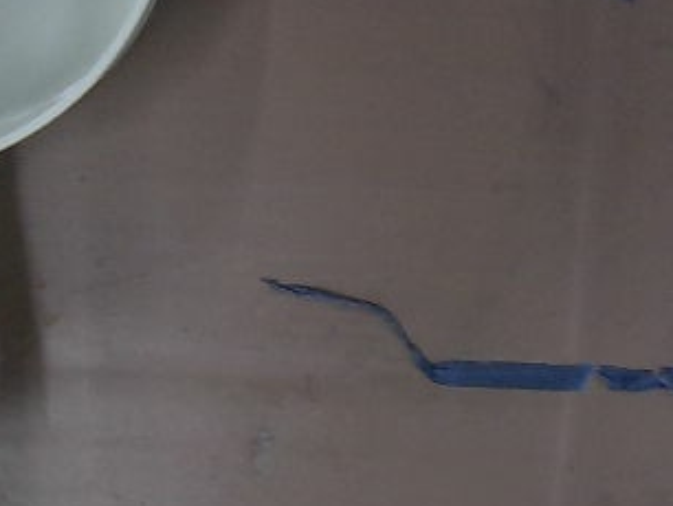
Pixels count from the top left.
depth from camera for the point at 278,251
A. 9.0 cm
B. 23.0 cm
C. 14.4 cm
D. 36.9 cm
D.

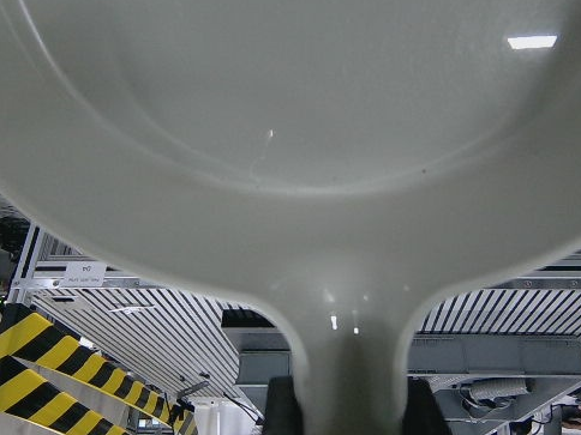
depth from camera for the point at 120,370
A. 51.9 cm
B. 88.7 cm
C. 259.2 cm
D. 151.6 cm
D.

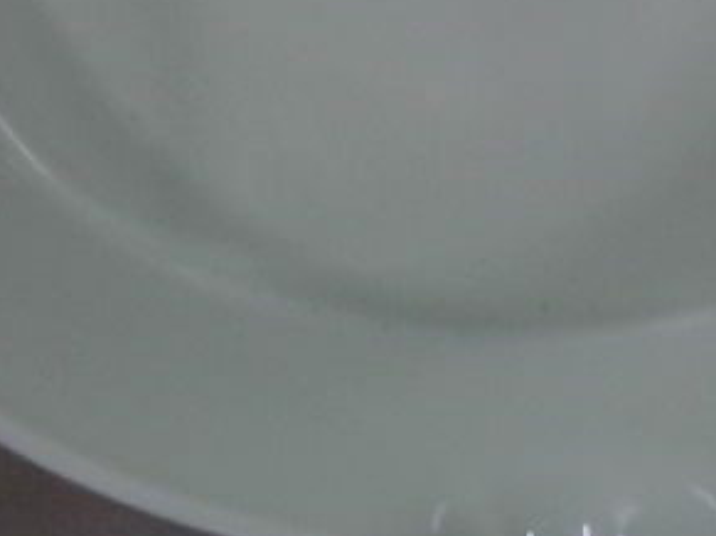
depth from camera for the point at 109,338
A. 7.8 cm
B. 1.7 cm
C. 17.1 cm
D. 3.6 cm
C.

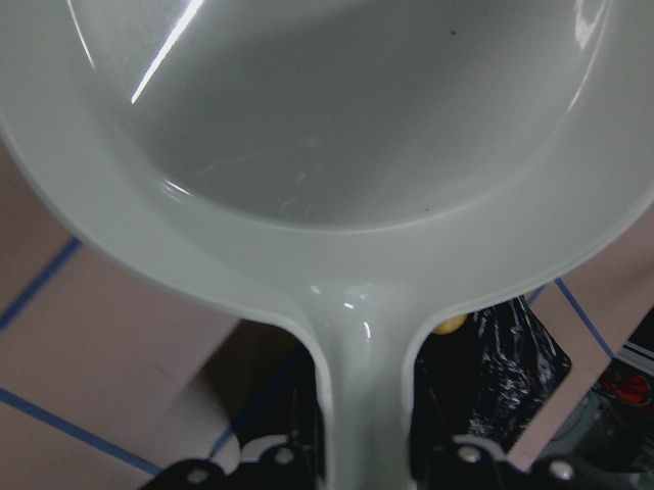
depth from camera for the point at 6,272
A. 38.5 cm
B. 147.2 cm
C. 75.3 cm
A.

